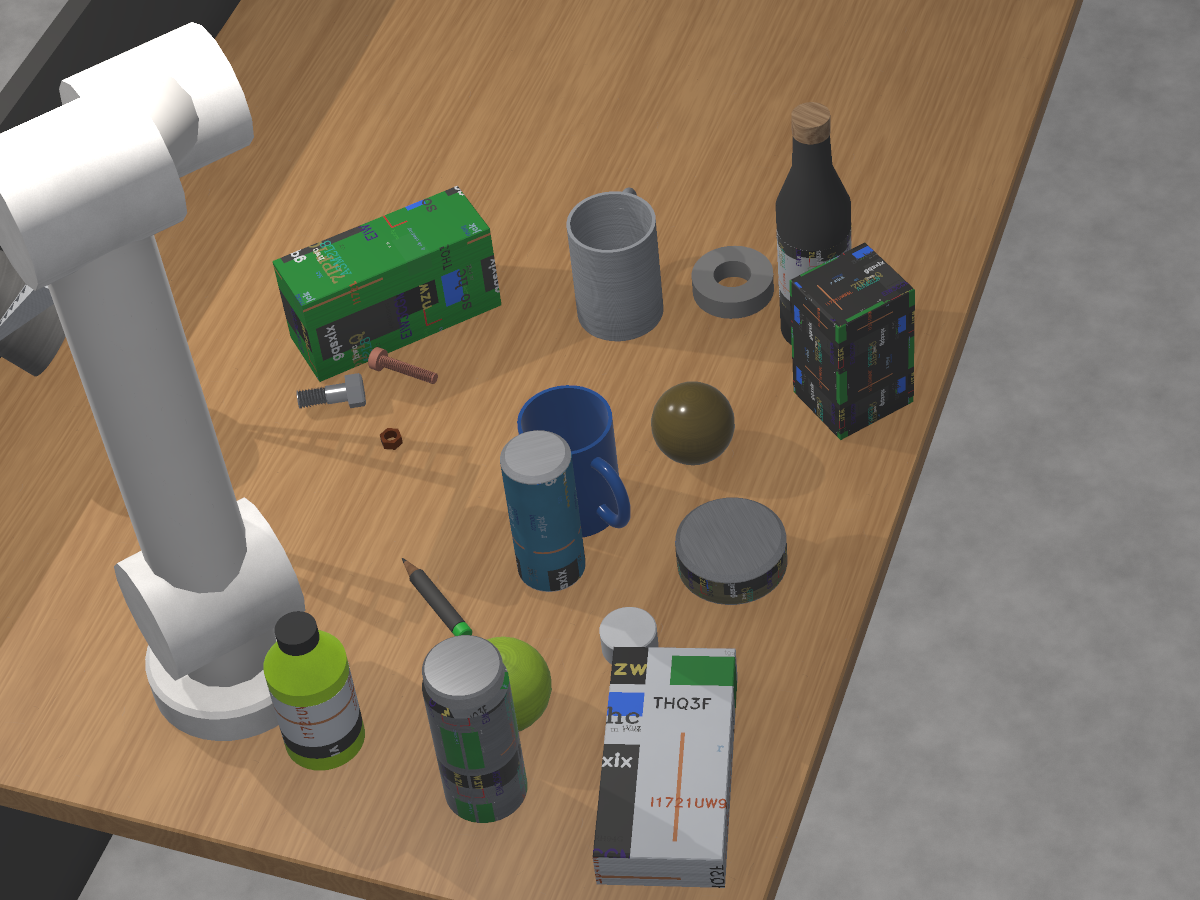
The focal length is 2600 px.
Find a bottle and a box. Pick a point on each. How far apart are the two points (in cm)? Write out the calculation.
Bottle: pixel (313, 694), depth ≈ 183.8 cm
Box: pixel (666, 768), depth ≈ 183.7 cm
Offset in the image plane ≈ 25.5 cm
Depth offset = 183.8 - 183.7 = 0.1 cm
Distance = √(offset in the image plane² + depth offset²) = √(25.5² + 0.1²) = 25.5 cm
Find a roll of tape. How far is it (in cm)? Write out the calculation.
Position in the image: (737, 296)
Opposite edges: (692, 282), (773, 282)
Apparent size = 773 - 692 = 81 px
Physical size ≈ 6.8 cm
Depth = focal length · physical size / apparent size = 2600 · 6.8 / 81 = 218.3 cm
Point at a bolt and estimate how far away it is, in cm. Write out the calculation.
Position in the image: (335, 393)
Opposite edges: (297, 398), (363, 389)
Apparent size = √((363 - 297)² + (398 - 389)²) = 67 px
Physical size ≈ 5.6 cm
Depth = focal length · physical size / apparent size = 2600 · 5.6 / 67 = 217.3 cm
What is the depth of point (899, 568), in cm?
276.9
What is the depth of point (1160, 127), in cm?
320.5
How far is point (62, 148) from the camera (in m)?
1.588
